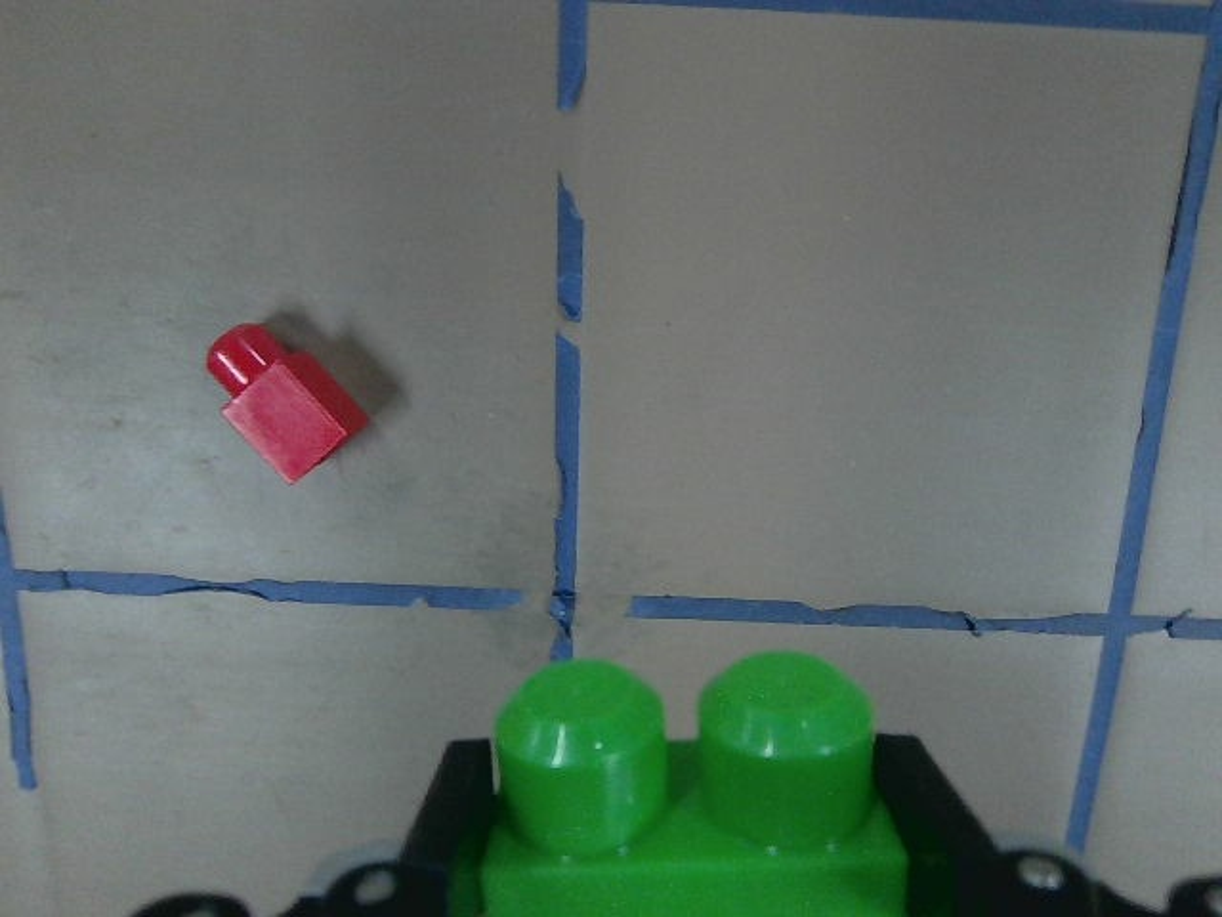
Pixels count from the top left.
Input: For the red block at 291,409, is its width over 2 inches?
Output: no
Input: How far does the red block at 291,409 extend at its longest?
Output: approximately 2.3 inches
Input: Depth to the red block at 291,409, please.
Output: approximately 12.9 inches
